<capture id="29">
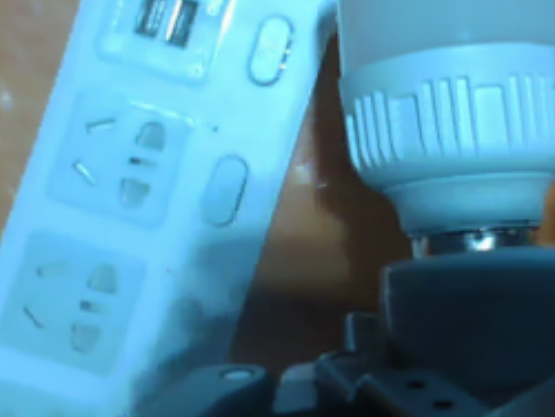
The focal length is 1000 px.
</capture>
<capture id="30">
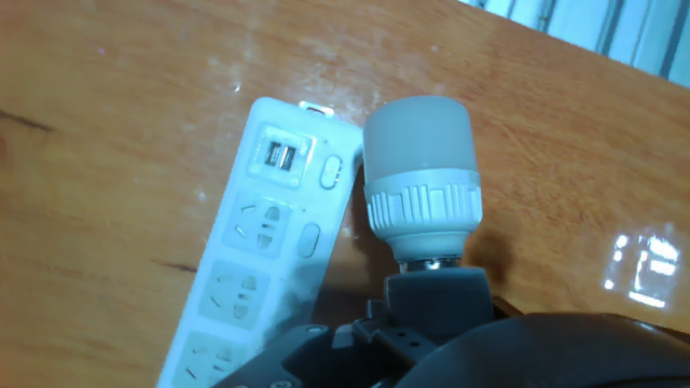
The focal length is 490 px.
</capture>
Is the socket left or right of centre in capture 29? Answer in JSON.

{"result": "left"}

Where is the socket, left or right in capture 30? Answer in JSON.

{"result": "left"}

